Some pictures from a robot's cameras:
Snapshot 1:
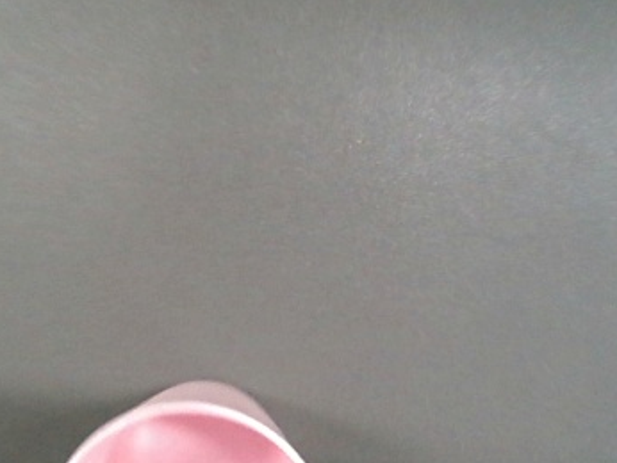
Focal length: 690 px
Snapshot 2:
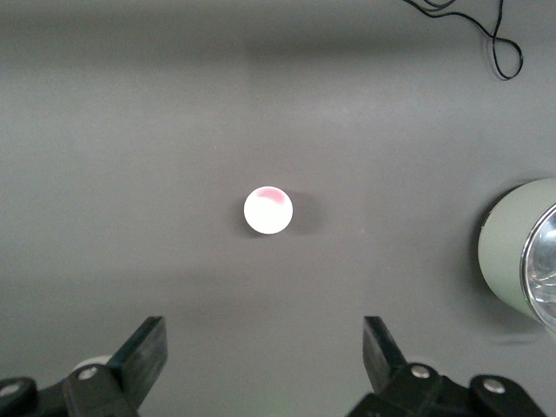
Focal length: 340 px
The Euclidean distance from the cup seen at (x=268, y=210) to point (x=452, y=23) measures 45.1 cm.
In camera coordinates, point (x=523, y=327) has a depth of 64.3 cm.
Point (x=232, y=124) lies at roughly 59.9 cm from the camera.
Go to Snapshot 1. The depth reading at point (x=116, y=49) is 26.5 cm.
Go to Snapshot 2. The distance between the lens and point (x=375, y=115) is 59.3 cm.
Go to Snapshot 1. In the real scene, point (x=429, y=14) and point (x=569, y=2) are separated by 5.4 cm, point to point.
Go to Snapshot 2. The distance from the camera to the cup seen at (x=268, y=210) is 57.0 cm.
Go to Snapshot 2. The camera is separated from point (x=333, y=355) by 65.5 cm.
